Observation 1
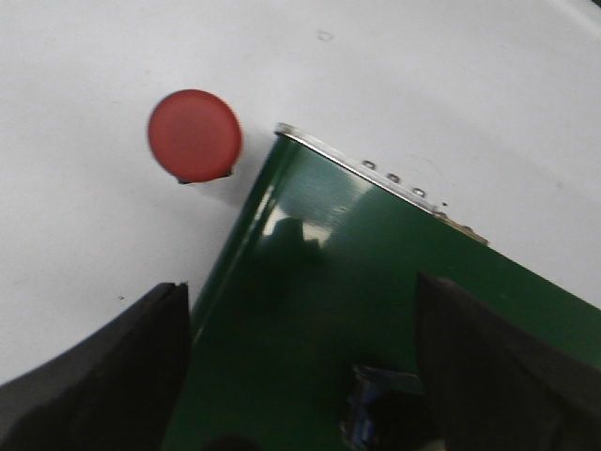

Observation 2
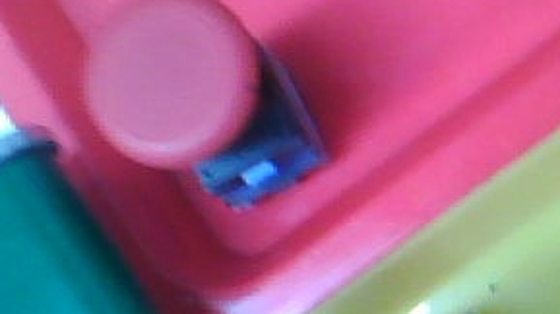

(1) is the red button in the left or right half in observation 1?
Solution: left
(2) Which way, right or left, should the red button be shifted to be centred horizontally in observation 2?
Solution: right
